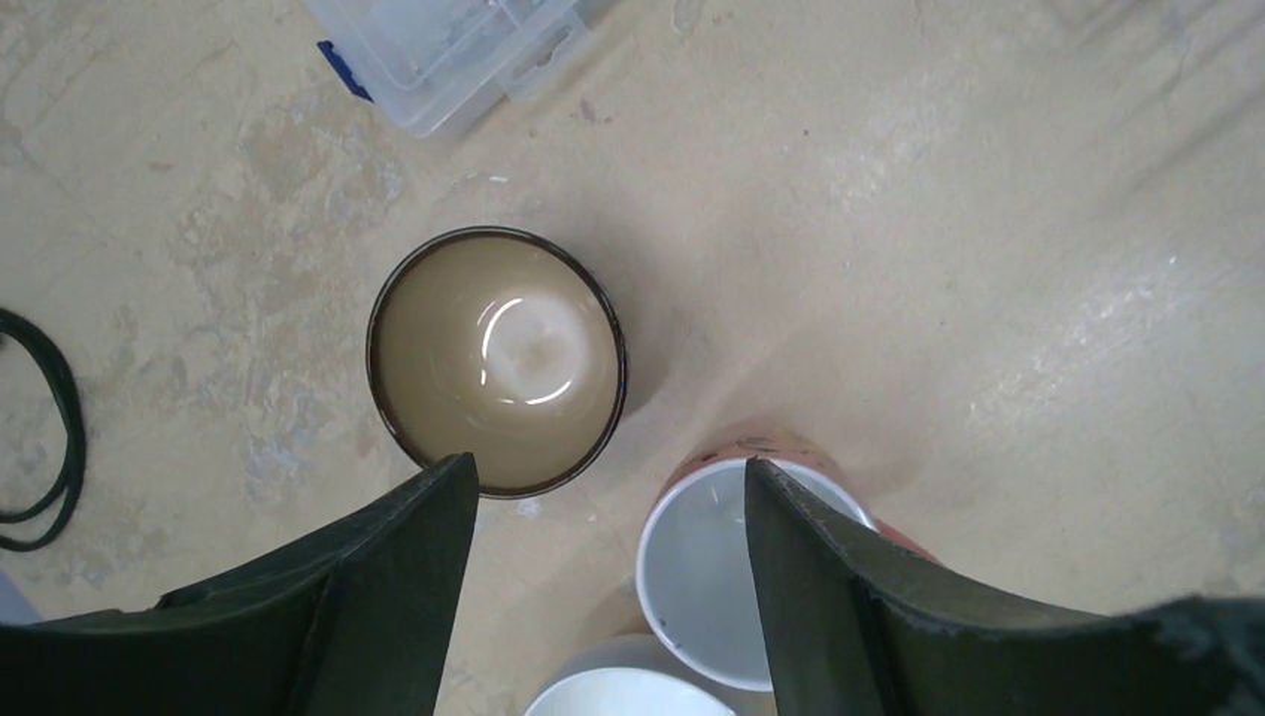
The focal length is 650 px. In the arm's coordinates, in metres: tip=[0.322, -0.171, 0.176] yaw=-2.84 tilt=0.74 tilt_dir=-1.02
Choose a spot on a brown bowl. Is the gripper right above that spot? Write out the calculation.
Brown bowl: at (498, 358)
Going straight down, the gripper lands at: (697, 371)
Offset right in the image ≈ -0.096 m
Offset up in the image ≈ 0.004 m
Image right, in the arm's axes = (cos(yaw), sin(yaw)) = (cos(-2.84), sin(-2.84)) = (-0.955, -0.297)
Image up, in the arm's axes = (-sin(yaw), cos(yaw)) = (0.297, -0.955)
Move = offset right · image right + offset up · image up = -0.096 · (-0.955, -0.297) + 0.004 · (0.297, -0.955) = (0.093, 0.025) m
Target = tip + move = (0.322, -0.171) + (0.093, 0.025) = (0.415, -0.146) m
Length of the move = √(0.093² + 0.025²) = 0.096 m
Lined up (within 0.02 m)? 0.096 ≥ 0.02, so no
